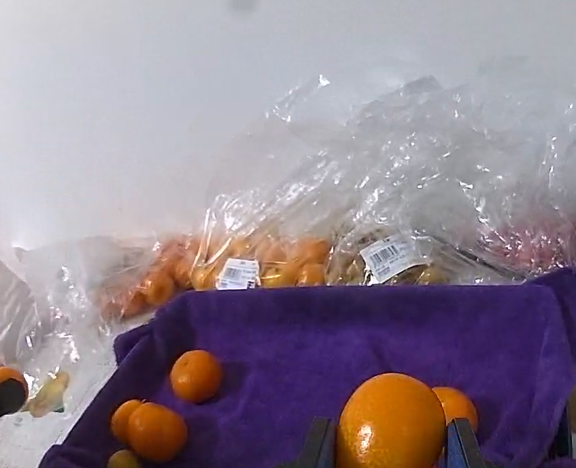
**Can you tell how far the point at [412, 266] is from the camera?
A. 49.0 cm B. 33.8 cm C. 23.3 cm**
B

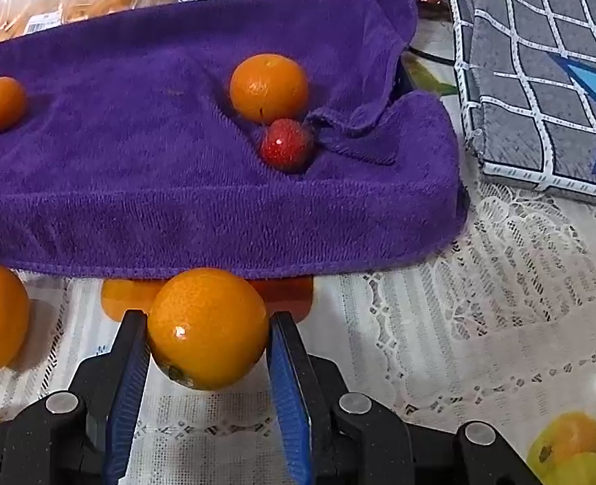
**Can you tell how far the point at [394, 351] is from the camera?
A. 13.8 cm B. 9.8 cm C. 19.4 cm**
A

